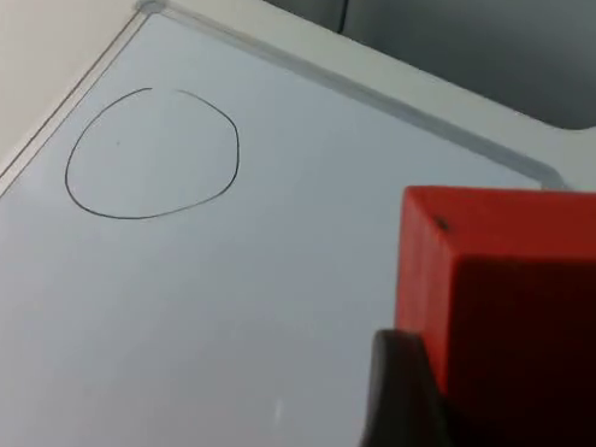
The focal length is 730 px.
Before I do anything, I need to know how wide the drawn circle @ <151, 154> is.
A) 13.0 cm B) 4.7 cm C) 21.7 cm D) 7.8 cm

A

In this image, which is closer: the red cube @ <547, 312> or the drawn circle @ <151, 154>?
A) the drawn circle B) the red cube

B

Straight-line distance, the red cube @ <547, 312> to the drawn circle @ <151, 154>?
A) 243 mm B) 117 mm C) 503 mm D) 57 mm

C

